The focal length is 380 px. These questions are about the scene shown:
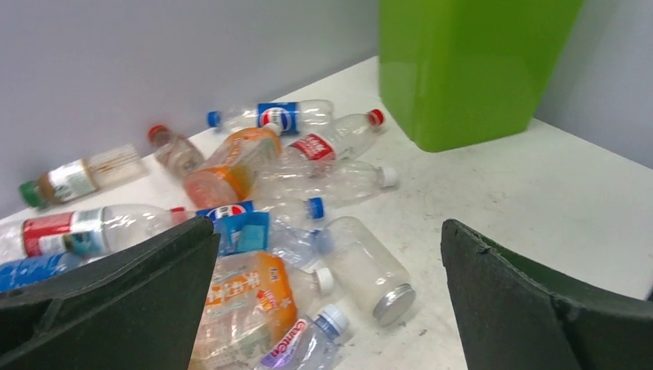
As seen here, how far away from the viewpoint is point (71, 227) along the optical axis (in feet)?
1.64

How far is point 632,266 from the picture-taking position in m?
0.49

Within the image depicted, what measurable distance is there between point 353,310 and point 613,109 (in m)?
0.61

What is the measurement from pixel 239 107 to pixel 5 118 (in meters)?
0.34

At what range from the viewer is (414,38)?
0.58m

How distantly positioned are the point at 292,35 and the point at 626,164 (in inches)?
25.90

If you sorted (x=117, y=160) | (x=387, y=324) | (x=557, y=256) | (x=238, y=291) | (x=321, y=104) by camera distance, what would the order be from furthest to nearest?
(x=321, y=104) > (x=117, y=160) > (x=557, y=256) > (x=387, y=324) > (x=238, y=291)

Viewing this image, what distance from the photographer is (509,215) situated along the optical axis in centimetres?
56.1

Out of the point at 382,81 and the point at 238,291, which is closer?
the point at 238,291

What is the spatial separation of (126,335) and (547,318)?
9.0cm

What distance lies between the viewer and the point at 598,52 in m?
0.66

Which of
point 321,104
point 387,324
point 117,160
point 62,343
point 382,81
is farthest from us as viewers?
point 382,81

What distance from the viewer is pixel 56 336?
0.223 feet

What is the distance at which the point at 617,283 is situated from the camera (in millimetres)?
471

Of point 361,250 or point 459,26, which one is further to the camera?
point 459,26

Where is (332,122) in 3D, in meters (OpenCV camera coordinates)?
(0.011, -0.111, 0.683)

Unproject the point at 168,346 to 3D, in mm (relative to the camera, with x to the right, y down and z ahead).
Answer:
(-45, 46, 110)

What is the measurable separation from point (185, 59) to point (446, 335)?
59.0 centimetres

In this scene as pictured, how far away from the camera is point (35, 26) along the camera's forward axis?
515 mm

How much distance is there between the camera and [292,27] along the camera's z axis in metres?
0.77

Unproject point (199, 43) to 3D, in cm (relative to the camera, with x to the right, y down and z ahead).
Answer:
(-21.9, -24.4, 66.6)

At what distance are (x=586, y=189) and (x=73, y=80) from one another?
80.6 centimetres

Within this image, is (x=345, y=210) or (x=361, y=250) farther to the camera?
(x=345, y=210)
